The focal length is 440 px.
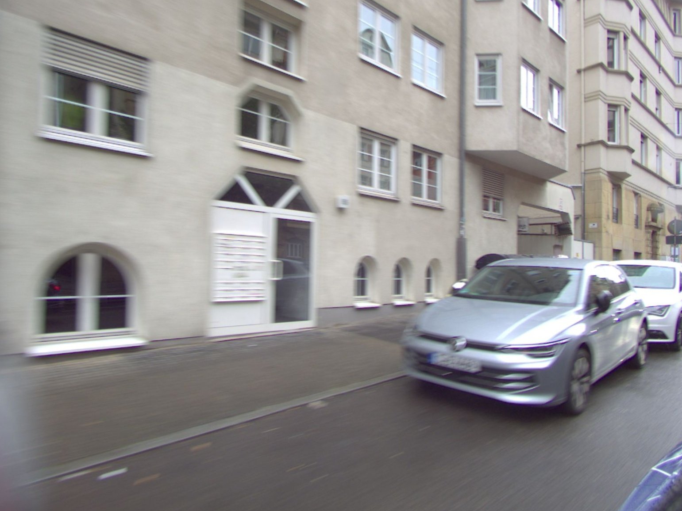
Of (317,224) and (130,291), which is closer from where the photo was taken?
(130,291)

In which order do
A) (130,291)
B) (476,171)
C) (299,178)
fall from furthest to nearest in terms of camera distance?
(476,171) → (299,178) → (130,291)

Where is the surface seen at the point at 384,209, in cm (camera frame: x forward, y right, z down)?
(944, 91, -94)

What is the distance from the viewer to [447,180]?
438 inches

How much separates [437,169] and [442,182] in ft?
1.17

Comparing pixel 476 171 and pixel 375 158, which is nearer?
pixel 375 158

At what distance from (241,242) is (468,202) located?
6917mm

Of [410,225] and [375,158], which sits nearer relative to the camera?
[375,158]

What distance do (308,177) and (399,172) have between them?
2.65 m

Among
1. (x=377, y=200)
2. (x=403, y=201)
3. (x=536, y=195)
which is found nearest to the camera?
(x=377, y=200)

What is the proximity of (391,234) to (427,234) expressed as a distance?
132cm

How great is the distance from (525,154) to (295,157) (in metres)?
7.51

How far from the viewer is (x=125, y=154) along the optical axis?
18.9 ft

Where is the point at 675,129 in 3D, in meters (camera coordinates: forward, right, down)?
(28.32, 20.48, -7.48)

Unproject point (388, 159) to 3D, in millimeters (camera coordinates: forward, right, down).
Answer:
(9936, 1053, -2065)

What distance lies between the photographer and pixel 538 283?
717 cm

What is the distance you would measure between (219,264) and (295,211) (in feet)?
5.92

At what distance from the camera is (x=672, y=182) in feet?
90.5

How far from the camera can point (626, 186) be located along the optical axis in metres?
21.2

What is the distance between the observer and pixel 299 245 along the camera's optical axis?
356 inches

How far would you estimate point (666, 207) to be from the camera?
2418cm

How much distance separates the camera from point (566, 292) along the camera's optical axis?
19.6 ft

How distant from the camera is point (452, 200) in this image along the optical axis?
1127cm
